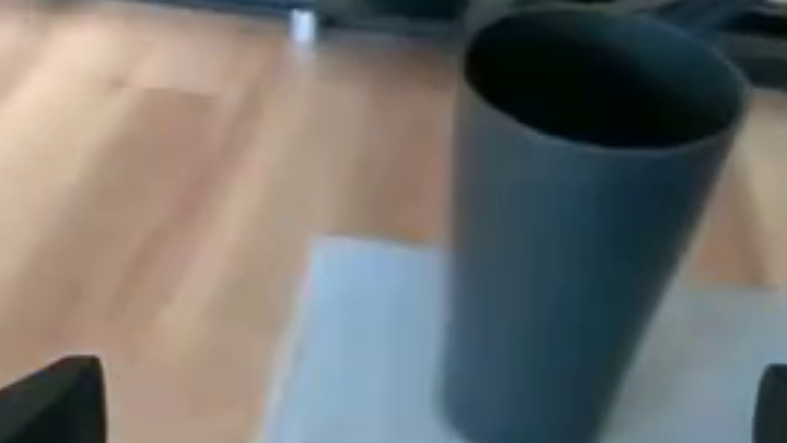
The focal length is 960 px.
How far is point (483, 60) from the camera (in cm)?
27.0
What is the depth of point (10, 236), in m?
0.39
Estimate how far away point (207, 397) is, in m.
0.33
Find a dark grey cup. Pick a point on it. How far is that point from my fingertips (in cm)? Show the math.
Where the fingertips would meet: at (453, 415), depth ≈ 11.0 cm
Dark grey cup: at (577, 242), depth ≈ 24.4 cm
Forward = object depth − fingertip depth = 24.4 − 11.0 = 13.4 cm
Right of the fingertips ≈ 4.4 cm
Down from the fingertips ≈ -2.1 cm
Distance = √(forward² + right² + down²) = √(13.4² + 4.4² + (-2.1)²) = 14.3 cm
